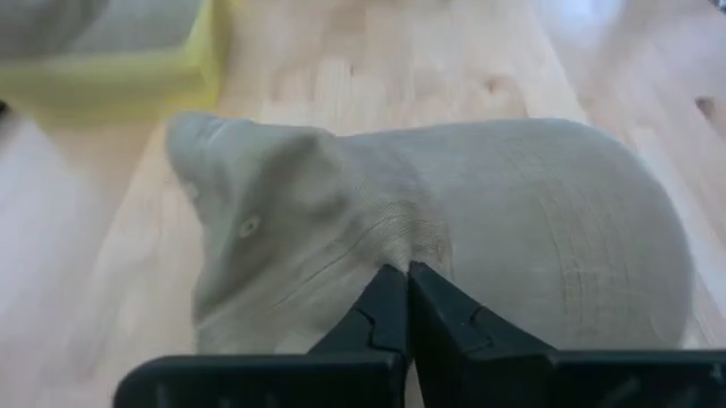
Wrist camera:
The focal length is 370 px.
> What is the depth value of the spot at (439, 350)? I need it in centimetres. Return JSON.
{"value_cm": 7.1}
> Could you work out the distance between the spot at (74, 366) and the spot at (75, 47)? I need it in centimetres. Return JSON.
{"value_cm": 24.6}
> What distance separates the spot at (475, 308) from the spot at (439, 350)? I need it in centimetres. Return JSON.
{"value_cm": 1.1}
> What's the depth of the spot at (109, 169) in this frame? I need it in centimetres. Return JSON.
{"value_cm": 30.5}
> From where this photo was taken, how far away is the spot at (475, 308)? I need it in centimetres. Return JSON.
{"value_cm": 7.3}
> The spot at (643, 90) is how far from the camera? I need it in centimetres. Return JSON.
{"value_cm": 32.6}
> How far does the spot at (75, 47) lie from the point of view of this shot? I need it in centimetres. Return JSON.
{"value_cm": 29.5}
